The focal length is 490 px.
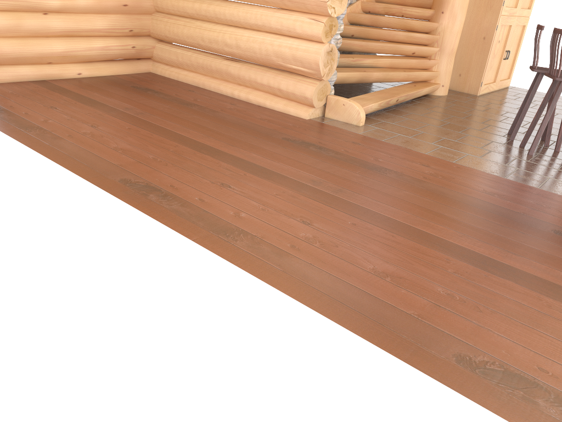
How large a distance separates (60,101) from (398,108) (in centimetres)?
443

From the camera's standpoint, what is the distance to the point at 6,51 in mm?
5857

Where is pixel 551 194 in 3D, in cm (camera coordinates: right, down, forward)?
(243, -15, 437)

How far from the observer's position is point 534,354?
7.65 ft

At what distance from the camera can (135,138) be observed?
4603 millimetres

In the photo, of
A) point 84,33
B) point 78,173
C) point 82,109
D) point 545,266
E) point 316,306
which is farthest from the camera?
point 84,33

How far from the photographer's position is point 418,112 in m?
6.87

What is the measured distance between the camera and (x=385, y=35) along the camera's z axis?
7.78 metres

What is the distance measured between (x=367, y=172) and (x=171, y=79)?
4.03 m

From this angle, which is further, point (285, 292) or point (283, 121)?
point (283, 121)

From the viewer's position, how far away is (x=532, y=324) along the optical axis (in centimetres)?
255

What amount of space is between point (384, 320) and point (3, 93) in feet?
17.0

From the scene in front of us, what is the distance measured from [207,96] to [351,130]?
204 centimetres

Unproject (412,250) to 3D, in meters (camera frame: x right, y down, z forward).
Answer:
(0.85, 0.25, 3.15)

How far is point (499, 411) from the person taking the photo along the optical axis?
6.50 ft

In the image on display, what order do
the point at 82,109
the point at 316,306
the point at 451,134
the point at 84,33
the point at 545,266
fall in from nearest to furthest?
the point at 316,306
the point at 545,266
the point at 82,109
the point at 451,134
the point at 84,33

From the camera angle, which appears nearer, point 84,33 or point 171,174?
point 171,174

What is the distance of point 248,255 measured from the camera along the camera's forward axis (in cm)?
288

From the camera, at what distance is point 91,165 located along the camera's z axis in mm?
3896

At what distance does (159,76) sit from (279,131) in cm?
291

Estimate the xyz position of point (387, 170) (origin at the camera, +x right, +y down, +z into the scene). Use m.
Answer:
(0.99, -0.38, 4.52)

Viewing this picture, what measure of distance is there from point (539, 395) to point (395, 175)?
8.44 ft
